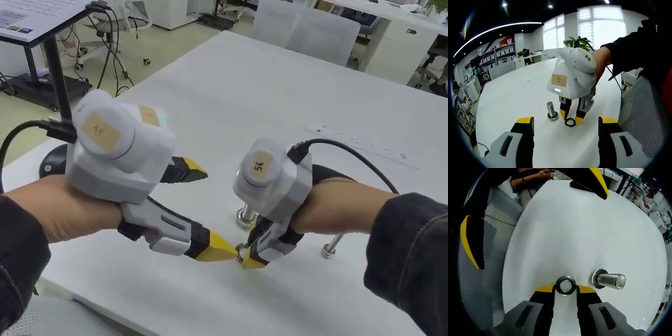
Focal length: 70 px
(1) Depth-wise, which is further back, the spot at pixel (x=561, y=280) or the spot at pixel (x=519, y=217)? Answer in JSON.
Solution: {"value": "spot at pixel (x=519, y=217)"}
(2) How far away from the viewer does the spot at pixel (x=530, y=282) sit? Use cm. Answer in JSON.
Solution: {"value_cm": 12.4}
(3) Estimate depth: the spot at pixel (x=571, y=265). Use cm. Answer in JSON.
Solution: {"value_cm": 13.1}
